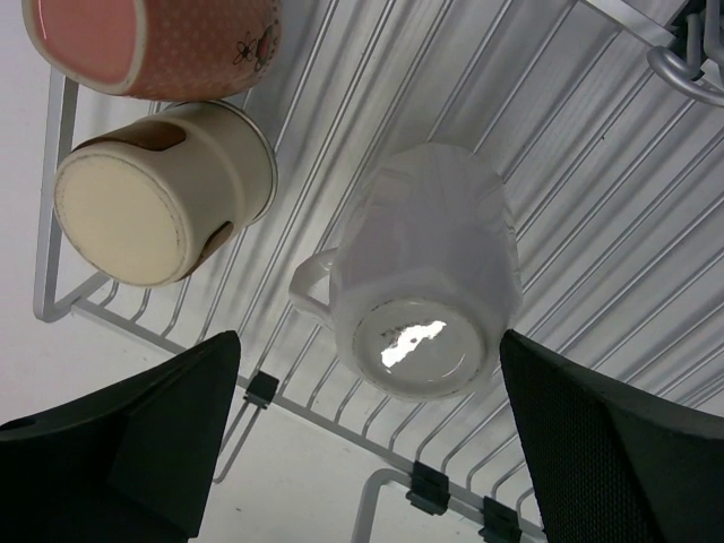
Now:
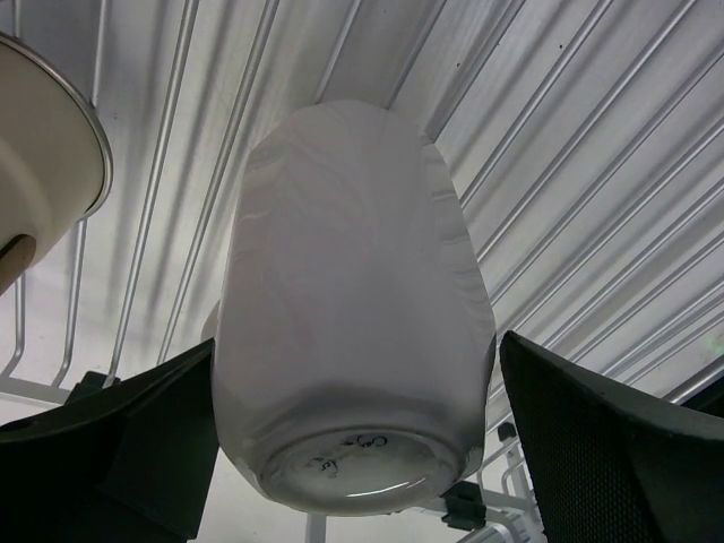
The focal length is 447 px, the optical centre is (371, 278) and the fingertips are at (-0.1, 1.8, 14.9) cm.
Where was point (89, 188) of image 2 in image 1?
[260, 201]
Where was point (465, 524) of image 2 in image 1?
[499, 541]
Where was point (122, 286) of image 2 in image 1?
[248, 290]
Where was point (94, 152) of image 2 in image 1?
[269, 178]
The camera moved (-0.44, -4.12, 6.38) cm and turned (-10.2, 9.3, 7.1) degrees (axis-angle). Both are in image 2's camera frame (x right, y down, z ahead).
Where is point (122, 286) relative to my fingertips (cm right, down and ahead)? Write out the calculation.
Same point in image 1: (248, 290)
Lens distortion: small
Without the rotation = (248, 290) rotated by (10.2, -9.3, -7.1) degrees = (162, 229)
Parallax in y = 229 − 286 = -57 px
Pixels from centre = 229 − 278 = -49 px
Depth = (focal length × move down − pixels from centre × move ahead) / parallax = (447 × (-4.12) − (-49) × 6.38) / (-57) = (-1841.64 − (-312.62)) / (-57) = -1529.02 / (-57) = 26.8 cm
Right of the camera ≈ -15.1 cm
Down from the camera ≈ 0.5 cm
Offset = (right, down, depth) − fingertips = (-15.1, 0.5, 26.8) − (-0.1, 1.8, 14.9) = (-15.0, -1.3, 11.9) cm
If I closed now, would that point be between the fingertips? no
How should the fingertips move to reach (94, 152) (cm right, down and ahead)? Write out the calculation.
Same point in image 1: (269, 178)
Lens distortion: small
Without the rotation = (269, 178) rotated by (10.2, -9.3, -7.1) degrees = (162, 102)
Parallax in x = 162 − 94 = 68 px
Pixels from centre = 162 − 371 = -209 px
Depth = (focal length × move right − pixels from centre × move ahead) / parallax = (447 × (-0.44) − (-209) × 6.38) / 68 = (-196.68 − (-1333.42)) / 68 = 1136.74 / 68 = 16.7 cm
Right of the camera ≈ -10.5 cm
Down from the camera ≈ -4.8 cm
Offset = (right, down, depth) − fingertips = (-10.5, -4.8, 16.7) − (-0.1, 1.8, 14.9) = (-10.4, -6.6, 1.8) cm
If I closed now, would that point be between the fingertips? no
